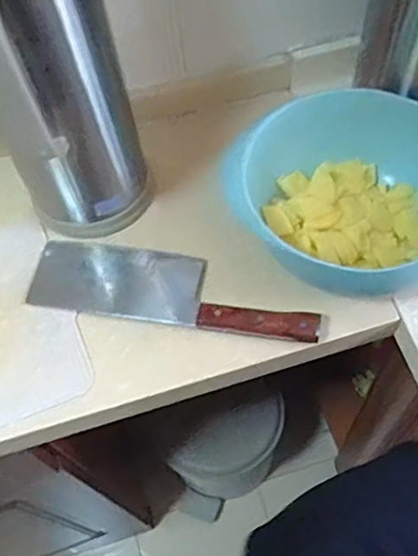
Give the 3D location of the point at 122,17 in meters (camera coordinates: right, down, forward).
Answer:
(-0.086, -0.261, 0.621)

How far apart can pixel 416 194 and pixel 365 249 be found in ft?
0.285

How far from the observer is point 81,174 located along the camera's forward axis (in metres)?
0.592

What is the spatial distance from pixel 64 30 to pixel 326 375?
0.971 m

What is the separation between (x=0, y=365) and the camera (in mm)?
565

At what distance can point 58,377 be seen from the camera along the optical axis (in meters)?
0.560

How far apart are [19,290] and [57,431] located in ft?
0.509

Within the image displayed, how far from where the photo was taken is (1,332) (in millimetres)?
582

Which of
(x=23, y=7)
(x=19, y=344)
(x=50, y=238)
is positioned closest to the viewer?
(x=23, y=7)

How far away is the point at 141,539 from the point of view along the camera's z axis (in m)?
1.295

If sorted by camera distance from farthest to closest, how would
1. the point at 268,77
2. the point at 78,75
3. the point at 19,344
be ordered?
the point at 268,77
the point at 19,344
the point at 78,75

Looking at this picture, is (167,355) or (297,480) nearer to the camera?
(167,355)

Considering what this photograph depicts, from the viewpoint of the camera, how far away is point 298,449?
1.280 metres

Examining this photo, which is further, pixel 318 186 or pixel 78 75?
pixel 318 186

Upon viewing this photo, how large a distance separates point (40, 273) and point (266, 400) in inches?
23.11

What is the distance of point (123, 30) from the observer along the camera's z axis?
0.630 metres

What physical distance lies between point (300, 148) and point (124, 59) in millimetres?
214

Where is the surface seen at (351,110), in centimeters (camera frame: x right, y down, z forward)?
(14.5, -16.9, 58.9)

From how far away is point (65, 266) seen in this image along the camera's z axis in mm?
626

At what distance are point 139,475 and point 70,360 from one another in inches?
32.05

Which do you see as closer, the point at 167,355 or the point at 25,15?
the point at 25,15

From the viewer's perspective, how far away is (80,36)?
49.4 centimetres

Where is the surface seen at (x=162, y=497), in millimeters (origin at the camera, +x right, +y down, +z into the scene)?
(-110, 516, 1294)
